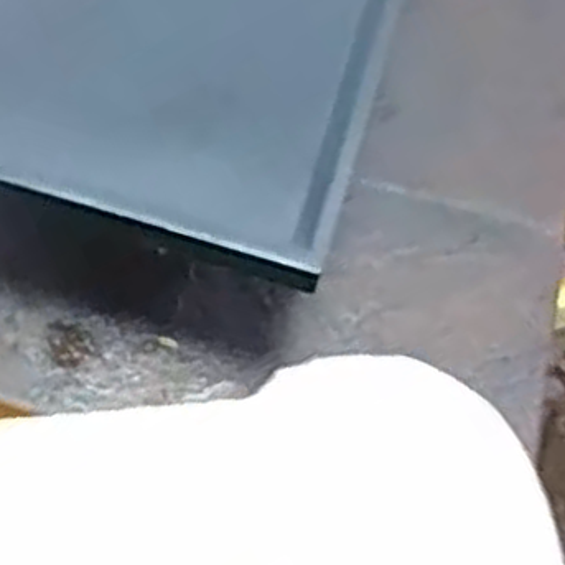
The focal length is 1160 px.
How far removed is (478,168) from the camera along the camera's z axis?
717mm

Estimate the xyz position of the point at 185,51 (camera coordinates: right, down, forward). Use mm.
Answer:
(-42, -101, 504)

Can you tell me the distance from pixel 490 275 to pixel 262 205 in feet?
0.814

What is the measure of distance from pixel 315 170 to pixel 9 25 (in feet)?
0.512

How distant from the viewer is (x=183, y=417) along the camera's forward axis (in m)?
0.256

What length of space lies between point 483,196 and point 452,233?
0.040 meters

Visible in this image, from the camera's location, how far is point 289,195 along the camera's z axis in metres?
0.465

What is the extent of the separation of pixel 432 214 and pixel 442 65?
11.3 centimetres

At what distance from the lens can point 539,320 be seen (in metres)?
0.670

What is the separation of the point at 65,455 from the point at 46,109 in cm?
25.4

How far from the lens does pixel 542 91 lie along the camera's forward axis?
731 mm

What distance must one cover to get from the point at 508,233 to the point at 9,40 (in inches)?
13.00

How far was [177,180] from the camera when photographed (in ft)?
1.543

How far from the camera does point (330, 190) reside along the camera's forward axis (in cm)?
47.0

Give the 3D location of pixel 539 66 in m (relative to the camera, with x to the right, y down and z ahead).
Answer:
(0.159, -0.135, 0.738)

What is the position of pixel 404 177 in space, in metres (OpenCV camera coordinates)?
(0.073, -0.064, 0.714)

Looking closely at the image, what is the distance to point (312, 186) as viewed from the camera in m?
0.468

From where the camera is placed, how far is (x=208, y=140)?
0.480m
